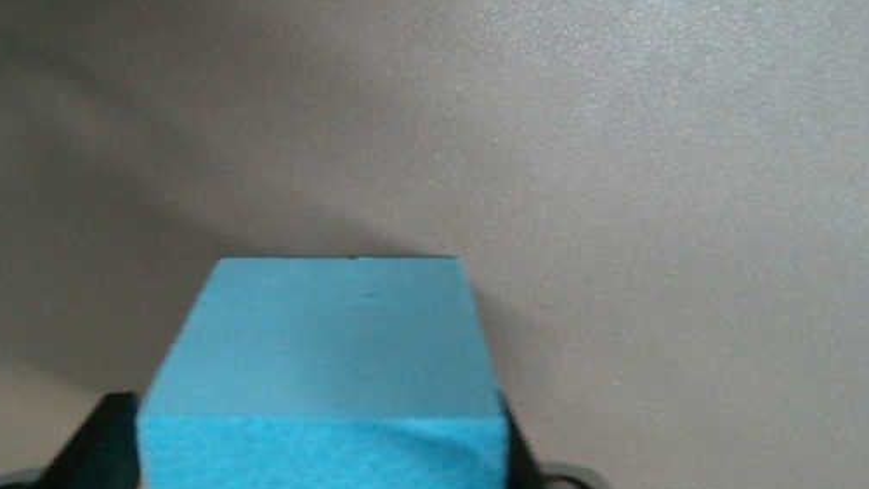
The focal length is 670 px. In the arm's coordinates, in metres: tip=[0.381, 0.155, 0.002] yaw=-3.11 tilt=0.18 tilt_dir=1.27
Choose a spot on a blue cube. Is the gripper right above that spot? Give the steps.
Blue cube: pixel (326, 404)
Spot straight below the gripper: (308, 390)
Gap right in the image: about 0.010 m
Gap up in the image: about 0.037 m (measured in the arm's xy plane; from this camera angle, the point appears below the landing spot)
Image right, in the arm's axes = (cos(yaw), sin(yaw)) = (cos(-3.11), sin(-3.11)) = (-1.000, -0.032)
Image up, in the arm's axes = (-sin(yaw), cos(yaw)) = (0.032, -1.000)
Move = gap right * image right + gap up * image up = 0.010 * (-1.000, -0.032) + 0.037 * (0.032, -1.000) = (-0.009, -0.037) m
New position = tip + move = (0.381, 0.155) + (-0.009, -0.037) = (0.372, 0.118) m
Length of the move = sqrt((-0.009)^2 + (-0.037)^2) = 0.038 m
Lined up (within 0.02 m)? 0.038 >= 0.02, so no
